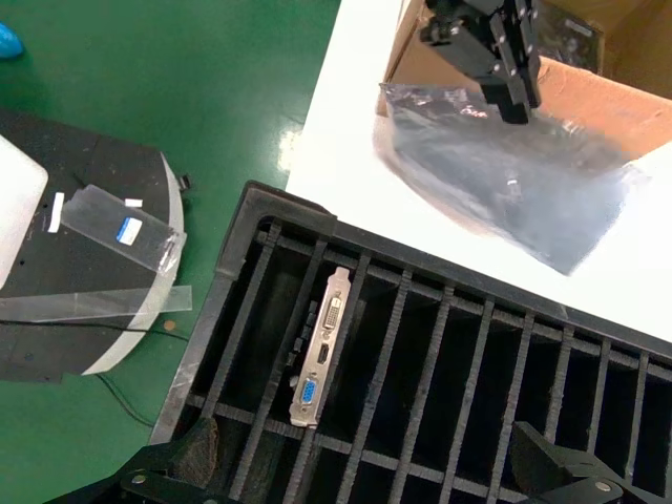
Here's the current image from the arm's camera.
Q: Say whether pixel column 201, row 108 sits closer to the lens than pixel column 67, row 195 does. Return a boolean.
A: False
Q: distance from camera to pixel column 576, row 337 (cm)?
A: 35.2
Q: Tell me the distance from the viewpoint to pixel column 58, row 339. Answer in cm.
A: 80.5
